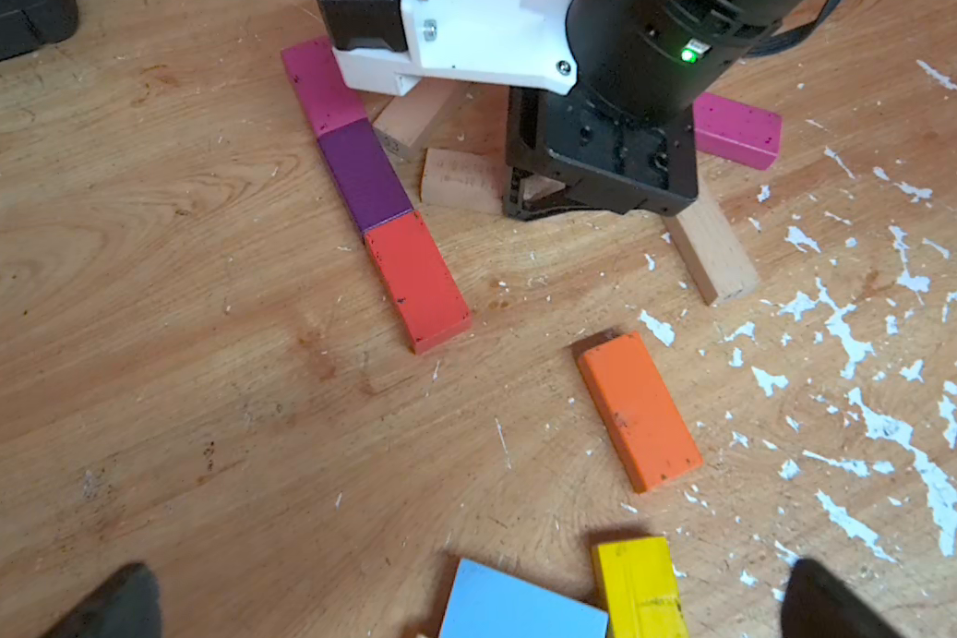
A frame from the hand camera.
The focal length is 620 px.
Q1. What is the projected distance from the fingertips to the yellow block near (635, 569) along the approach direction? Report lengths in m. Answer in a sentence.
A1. The forward offset of the yellow block near (635, 569) from the gripper's fingertips along the gripper's axis is 0.103 m.

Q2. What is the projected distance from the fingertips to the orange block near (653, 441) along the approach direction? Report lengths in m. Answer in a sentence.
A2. The forward offset of the orange block near (653, 441) from the gripper's fingertips along the gripper's axis is 0.140 m.

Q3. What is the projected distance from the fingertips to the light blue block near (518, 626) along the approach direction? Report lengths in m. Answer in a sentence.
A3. The forward offset of the light blue block near (518, 626) from the gripper's fingertips along the gripper's axis is 0.086 m.

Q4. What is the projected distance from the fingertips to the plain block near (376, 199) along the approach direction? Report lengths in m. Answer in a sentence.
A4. The forward offset of the plain block near (376, 199) from the gripper's fingertips along the gripper's axis is 0.221 m.

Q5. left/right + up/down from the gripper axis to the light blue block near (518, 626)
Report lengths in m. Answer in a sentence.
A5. The sideways and vertical offset from the gripper's axis to the light blue block near (518, 626) is 0.018 m right and 0.140 m down.

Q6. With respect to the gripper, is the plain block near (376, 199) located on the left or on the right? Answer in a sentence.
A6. To grasp the plain block near (376, 199), the jaws have to slide left.

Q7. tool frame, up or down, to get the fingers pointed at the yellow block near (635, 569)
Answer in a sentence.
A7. For pointing at the yellow block near (635, 569), the required vertical shift in gripper coordinates is down.

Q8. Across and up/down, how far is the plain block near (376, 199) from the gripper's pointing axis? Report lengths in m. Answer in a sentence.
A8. To center the plain block near (376, 199) on the tool axis, the gripper moves 0.046 m left and 0.034 m down.

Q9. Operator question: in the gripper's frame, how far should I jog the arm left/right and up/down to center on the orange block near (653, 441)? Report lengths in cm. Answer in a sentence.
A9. The in-plane displacement from the gripper axis to the orange block near (653, 441) amounts to 7.9 cm right and 10.5 cm down.

